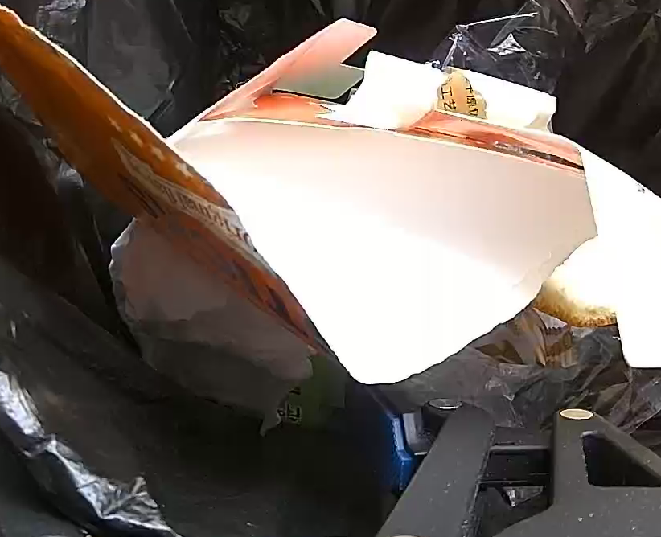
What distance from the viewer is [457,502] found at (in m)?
0.074

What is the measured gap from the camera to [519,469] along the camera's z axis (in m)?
0.093

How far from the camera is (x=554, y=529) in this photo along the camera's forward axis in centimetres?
6.7

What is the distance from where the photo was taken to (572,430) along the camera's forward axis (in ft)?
0.297

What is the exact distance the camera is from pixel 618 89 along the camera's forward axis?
0.220 meters

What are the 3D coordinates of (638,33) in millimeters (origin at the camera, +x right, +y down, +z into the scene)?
(127, -90, 207)

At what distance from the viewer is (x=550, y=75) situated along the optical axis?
24.2 centimetres

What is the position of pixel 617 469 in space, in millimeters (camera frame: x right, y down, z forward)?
(47, 32, 85)

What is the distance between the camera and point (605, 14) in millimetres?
220

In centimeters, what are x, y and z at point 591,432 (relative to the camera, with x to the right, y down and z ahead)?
(4.4, 2.7, 9.1)

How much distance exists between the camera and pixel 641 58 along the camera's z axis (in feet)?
0.681

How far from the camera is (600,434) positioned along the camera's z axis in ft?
0.300
